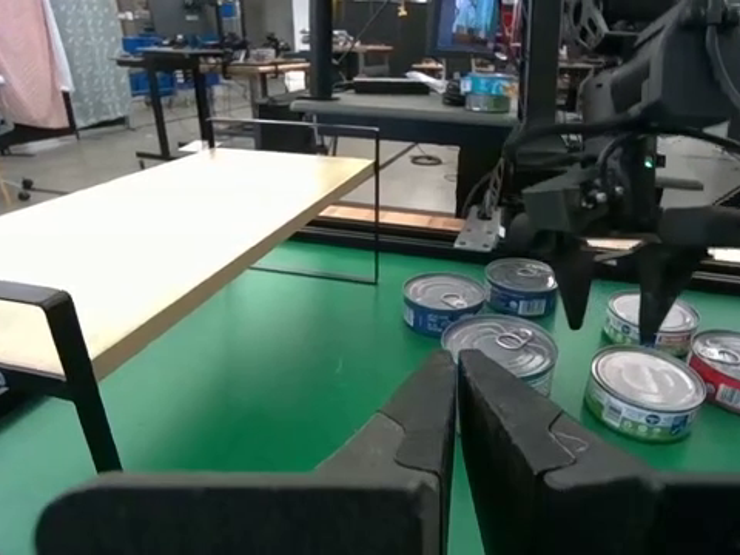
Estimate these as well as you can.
With the silver can near [511, 339] as the reference, the silver-topped can near [645, 390] lies to the right in the picture.
Moving the silver-topped can near [645, 390] over to the blue-labelled can near [443, 295] requires a horizontal shift in the frame to the left.
best vertical move in the frame to get away from the silver-topped can near [645, 390]: up
Toward the blue-labelled can near [443, 295], the silver-topped can near [645, 390] must move in the image in this vertical direction: up.
